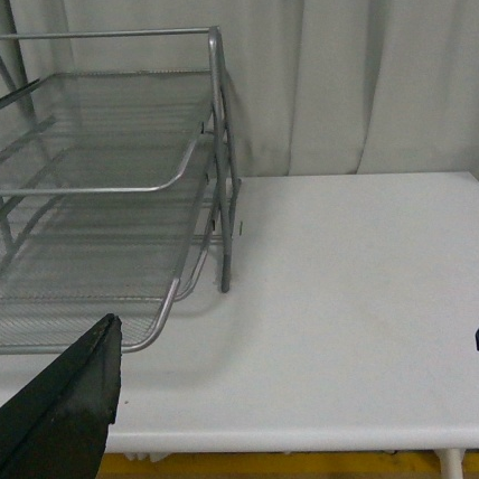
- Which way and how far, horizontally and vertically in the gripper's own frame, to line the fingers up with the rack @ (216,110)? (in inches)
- Move the gripper 1.8 inches to the left and 3.0 inches down.
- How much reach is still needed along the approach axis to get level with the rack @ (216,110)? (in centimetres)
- Roughly 40.9 centimetres ahead of the tips.
